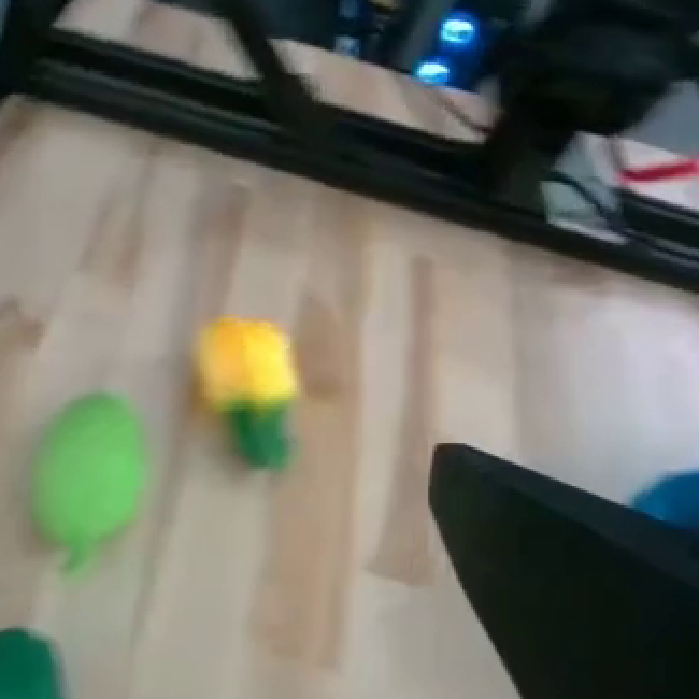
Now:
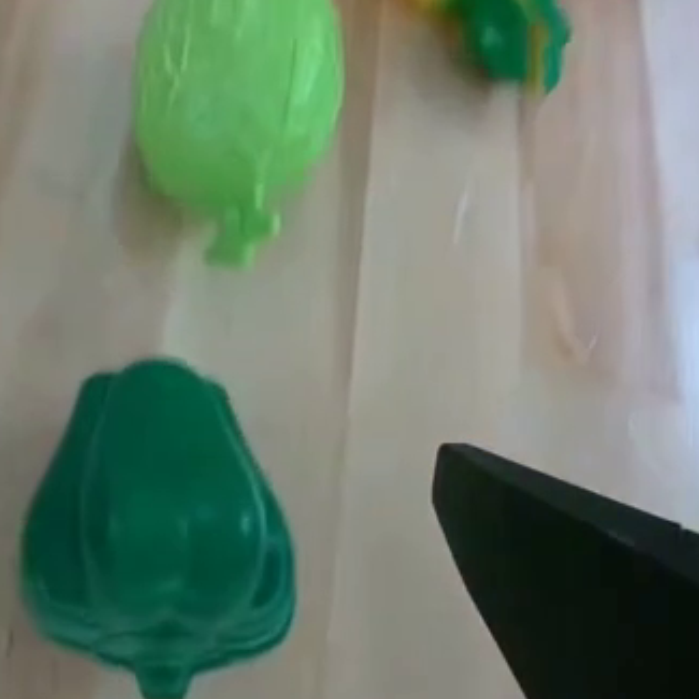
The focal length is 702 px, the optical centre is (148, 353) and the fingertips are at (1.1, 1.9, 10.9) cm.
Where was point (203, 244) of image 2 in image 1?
[59, 561]
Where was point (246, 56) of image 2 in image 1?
[84, 471]
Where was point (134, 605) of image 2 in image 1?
out of view
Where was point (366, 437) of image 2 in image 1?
[143, 681]
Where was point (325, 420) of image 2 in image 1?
[120, 667]
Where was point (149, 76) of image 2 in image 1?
[39, 470]
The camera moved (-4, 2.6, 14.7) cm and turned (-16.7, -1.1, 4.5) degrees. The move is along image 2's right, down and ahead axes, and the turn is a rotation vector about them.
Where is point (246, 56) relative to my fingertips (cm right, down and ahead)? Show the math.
Match in image 1: (84, 471)
Lens distortion: small
Without the rotation = (84, 471) rotated by (16.7, 1.1, -4.5) degrees = (99, 269)
Disparity in y = 269 − 56 = 213 px
Pixels from centre = 269 − 353 = -84 px
Depth = (focal length × move down − pixels from centre × move ahead) / disparity = (702 × 2.6 − (-84) × 14.7) / 213 = (1825.2 − (-1234.8)) / 213 = 3060 / 213 = 14.4 cm
Right of the camera = (x − centre x) × depth / focal length = (246 − 148) × 14.4 / 702 = 2.0 cm
Down from the camera = (y − centre y) × depth / focal length = (56 − 353) × 14.4 / 702 = -6.1 cm
Offset = (right, down, depth) − fingertips = (2.0, -6.1, 14.4) − (1.1, 1.9, 10.9) = (0.9, -8.0, 3.5) cm
Would the fingertips close on that exact spot? no
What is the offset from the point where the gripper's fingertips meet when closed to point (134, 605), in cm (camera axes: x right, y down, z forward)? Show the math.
Match in image 1: out of view, so can't triangulate
Depth by eye ≈ 10.4 cm
Right of the camera = (x − centre x) × depth / focal length = (134 − 148) × 10.4 / 702 = -0.2 cm
Down from the camera = (y − centre y) × depth / focal length = (605 − 353) × 10.4 / 702 = 3.7 cm
Offset = (right, down, depth) − fingertips = (-0.2, 3.7, 10.4) − (1.1, 1.9, 10.9) = (-1.3, 1.8, -0.5) cm
Would the fingertips close on that exact spot? maybe
